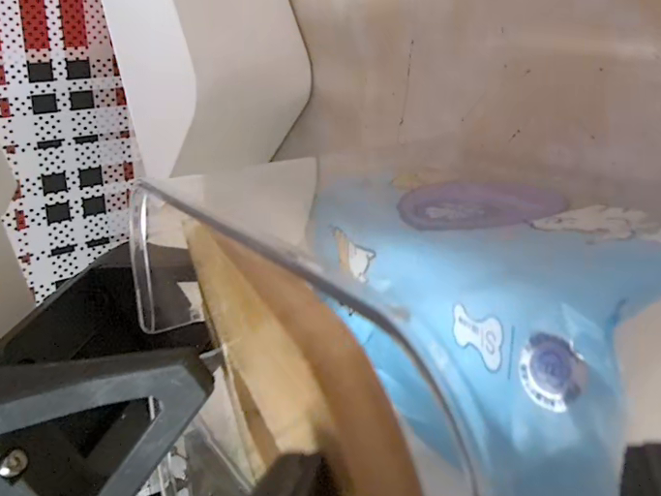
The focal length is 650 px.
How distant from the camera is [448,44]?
0.24 meters

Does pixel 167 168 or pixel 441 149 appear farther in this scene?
pixel 167 168

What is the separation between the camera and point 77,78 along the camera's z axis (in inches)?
29.50

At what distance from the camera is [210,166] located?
15.03 inches

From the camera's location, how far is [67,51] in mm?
736

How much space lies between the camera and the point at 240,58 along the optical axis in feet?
1.05

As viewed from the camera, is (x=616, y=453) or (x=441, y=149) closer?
(x=616, y=453)

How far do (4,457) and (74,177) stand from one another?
579 mm

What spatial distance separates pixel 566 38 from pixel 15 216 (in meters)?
0.70

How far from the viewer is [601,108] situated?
0.596ft

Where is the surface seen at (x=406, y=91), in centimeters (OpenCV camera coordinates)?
(3.3, -6.2, 26.9)

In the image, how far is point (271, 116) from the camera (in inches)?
13.80

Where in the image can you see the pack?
(497, 283)

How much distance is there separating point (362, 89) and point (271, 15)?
7.1 centimetres

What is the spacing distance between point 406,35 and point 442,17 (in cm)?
2.5

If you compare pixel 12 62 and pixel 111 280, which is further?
pixel 12 62

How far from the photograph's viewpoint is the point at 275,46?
0.33 meters

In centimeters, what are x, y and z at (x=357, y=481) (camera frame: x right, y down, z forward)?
(0.5, 2.9, 9.7)
